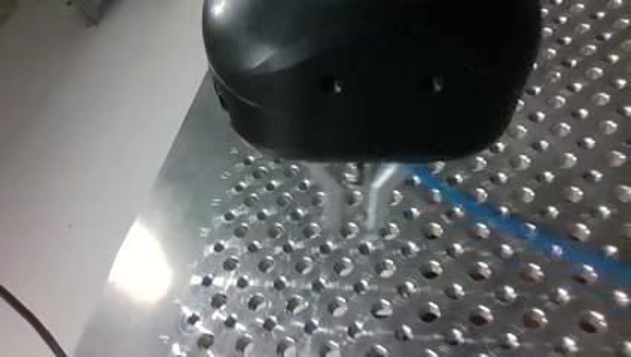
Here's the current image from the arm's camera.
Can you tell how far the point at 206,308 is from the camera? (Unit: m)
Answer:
0.2 meters
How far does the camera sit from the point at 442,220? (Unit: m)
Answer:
0.2 meters
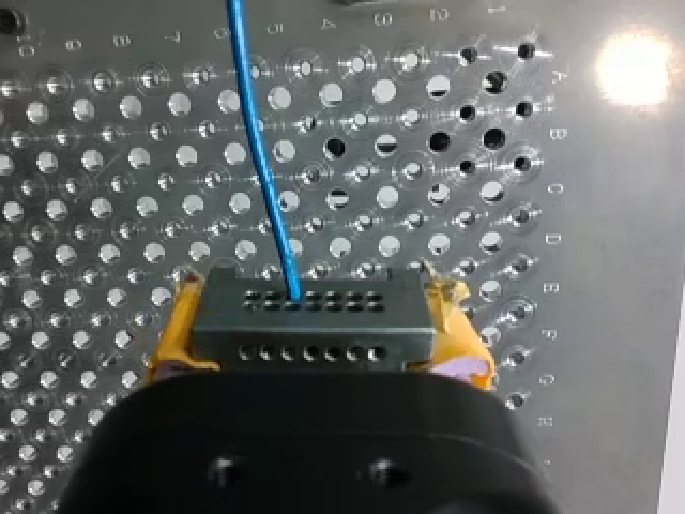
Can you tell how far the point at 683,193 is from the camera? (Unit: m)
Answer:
0.3 meters
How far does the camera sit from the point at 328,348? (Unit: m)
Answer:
0.1 meters
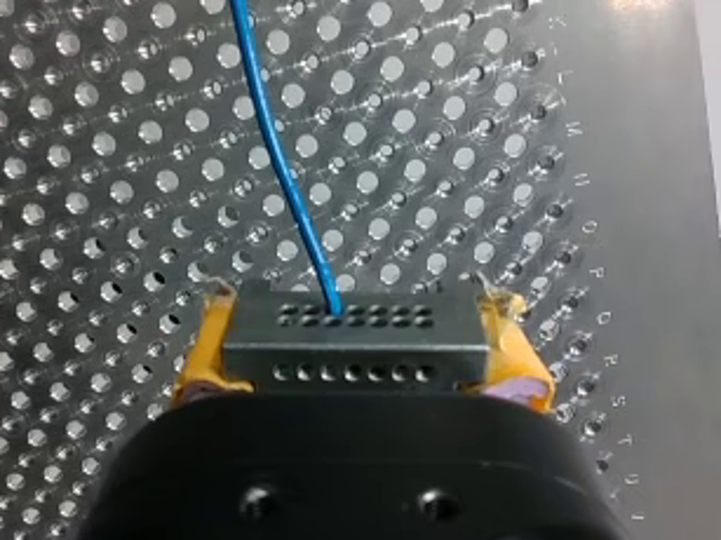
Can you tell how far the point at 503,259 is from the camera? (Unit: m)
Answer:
0.3 meters
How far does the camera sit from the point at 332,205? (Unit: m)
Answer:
0.3 meters
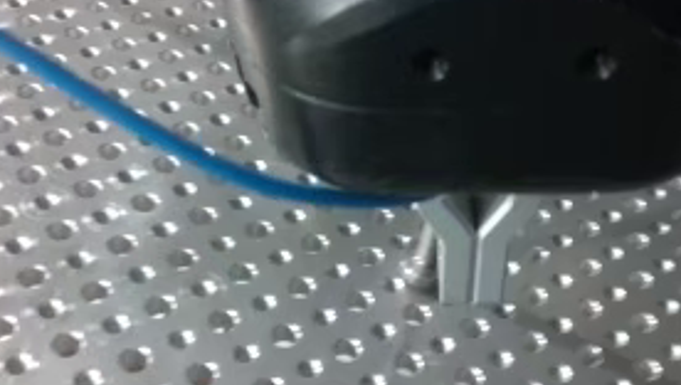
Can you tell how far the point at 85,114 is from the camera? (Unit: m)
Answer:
0.3 meters
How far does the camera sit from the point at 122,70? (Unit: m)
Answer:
0.3 meters
